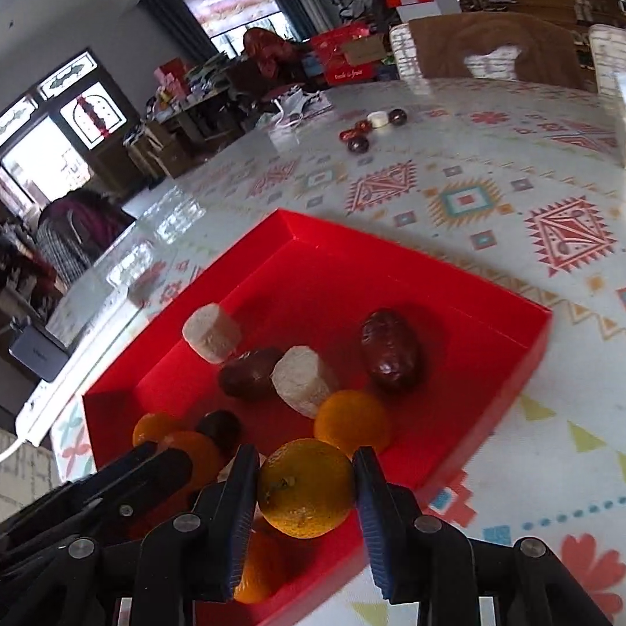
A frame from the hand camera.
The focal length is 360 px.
What's the camera's distance to the dark brown oval fruit at (392, 353)? about 166 millimeters
I'd like the distance from the camera to the orange at (305, 490). about 101 millimeters
Please determine how far apart the dark brown oval fruit at (392, 353) and the orange at (305, 490) are. about 88 millimeters
What does the dark brown oval fruit at (392, 353) measure across? about 28 millimeters
